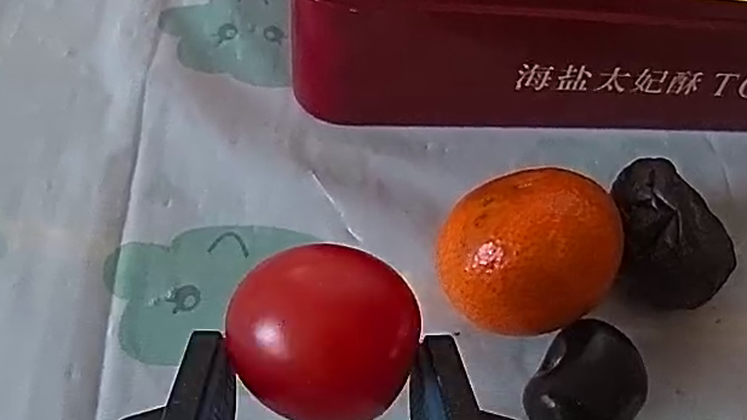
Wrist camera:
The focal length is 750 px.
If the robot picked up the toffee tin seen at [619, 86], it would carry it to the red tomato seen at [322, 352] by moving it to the left in the frame.
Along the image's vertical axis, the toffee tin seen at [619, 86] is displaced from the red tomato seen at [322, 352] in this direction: up.
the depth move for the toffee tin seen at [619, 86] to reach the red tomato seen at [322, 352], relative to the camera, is closer
